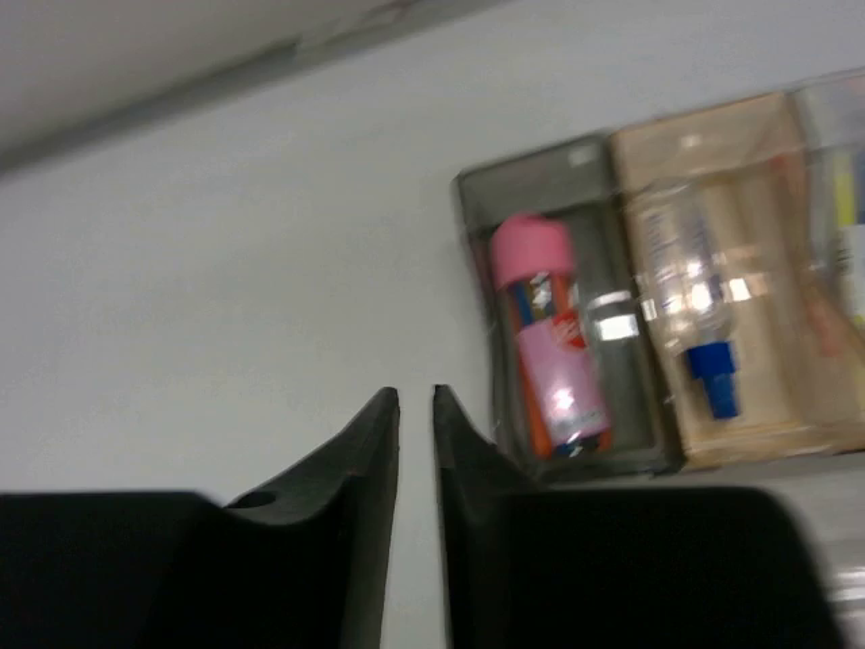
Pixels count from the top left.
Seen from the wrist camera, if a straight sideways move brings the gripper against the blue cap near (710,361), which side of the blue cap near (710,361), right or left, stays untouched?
Right.
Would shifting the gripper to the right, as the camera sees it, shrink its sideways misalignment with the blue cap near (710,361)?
Yes.
